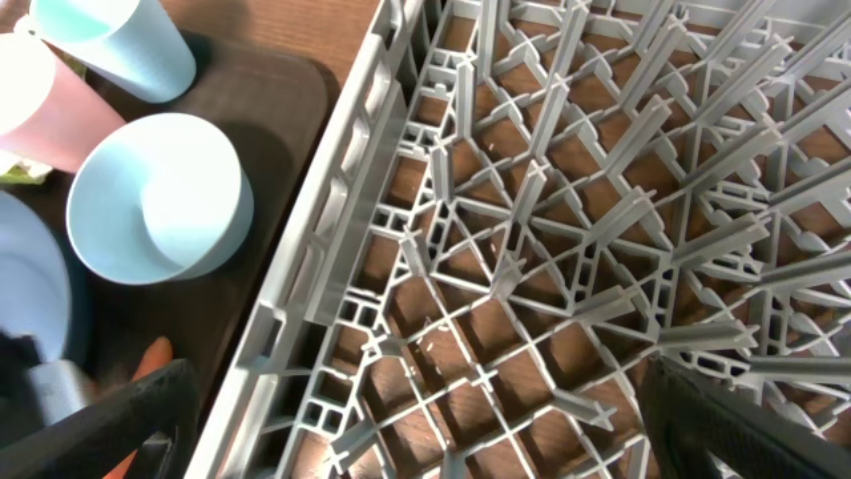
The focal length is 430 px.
1. Measure the sideways offset of the light blue cup near column 161, row 198 from the jaws.
7.9 in left to line up with the light blue cup near column 161, row 198.
2. Compute the x-y correction (gripper frame, no approach) needed to point the gripper at the pink cup near column 57, row 119.
9.3 in left and 1.0 in up, roughly.
3. How much distance separates the camera from the light blue cup near column 161, row 198?
12.9 in.
4. How much farther forward along the tool axis is the pink cup near column 57, row 119 than the fingertips?
About 8.3 in along the axis.
